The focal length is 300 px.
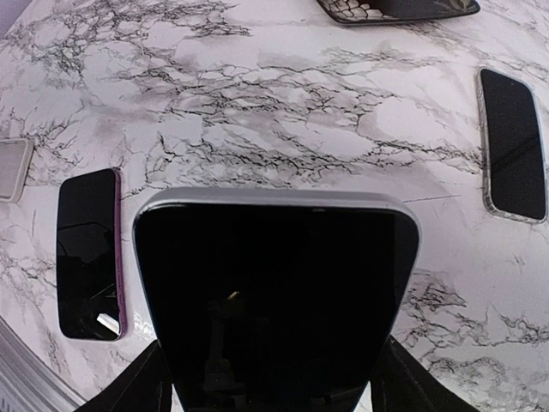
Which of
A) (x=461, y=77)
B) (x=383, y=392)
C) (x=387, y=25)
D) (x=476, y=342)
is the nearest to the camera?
(x=383, y=392)

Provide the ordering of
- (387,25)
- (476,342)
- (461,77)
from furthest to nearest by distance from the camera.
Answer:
(387,25) > (461,77) > (476,342)

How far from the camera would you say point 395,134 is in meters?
0.221

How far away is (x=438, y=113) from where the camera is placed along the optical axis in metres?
0.221

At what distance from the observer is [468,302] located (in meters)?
0.183

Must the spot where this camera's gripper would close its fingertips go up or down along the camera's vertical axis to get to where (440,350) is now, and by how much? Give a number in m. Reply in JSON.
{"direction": "down", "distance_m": 0.058}

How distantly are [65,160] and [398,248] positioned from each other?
30.6 cm

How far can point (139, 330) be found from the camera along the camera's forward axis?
204mm

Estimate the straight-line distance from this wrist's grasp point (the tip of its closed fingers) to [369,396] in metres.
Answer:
0.142

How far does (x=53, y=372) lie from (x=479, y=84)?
492 millimetres

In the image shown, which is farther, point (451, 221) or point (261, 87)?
point (261, 87)

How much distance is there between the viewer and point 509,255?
0.186m

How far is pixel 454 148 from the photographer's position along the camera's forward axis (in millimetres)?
213

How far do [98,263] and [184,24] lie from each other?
0.851 feet

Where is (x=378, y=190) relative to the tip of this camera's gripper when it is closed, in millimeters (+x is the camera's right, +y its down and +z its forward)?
(82, -61, 118)

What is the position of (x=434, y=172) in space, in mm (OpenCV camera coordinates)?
(134, -25, 210)

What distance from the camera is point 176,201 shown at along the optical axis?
0.209 ft

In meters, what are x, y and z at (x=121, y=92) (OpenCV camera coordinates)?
(-0.149, -0.114, 0.262)

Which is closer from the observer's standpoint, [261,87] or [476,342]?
[476,342]

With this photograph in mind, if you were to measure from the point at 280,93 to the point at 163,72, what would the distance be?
0.121 m

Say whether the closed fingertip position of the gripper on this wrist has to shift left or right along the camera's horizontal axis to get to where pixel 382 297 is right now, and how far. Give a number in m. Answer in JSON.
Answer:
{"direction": "right", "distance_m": 0.030}

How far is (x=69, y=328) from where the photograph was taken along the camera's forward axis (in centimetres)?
19.8

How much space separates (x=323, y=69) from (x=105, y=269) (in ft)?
0.824

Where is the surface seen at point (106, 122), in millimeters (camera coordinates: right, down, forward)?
(-158, -80, 255)

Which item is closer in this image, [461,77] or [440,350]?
[440,350]

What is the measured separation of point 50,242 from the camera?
0.231 metres

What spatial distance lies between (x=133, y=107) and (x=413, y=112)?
25.6cm
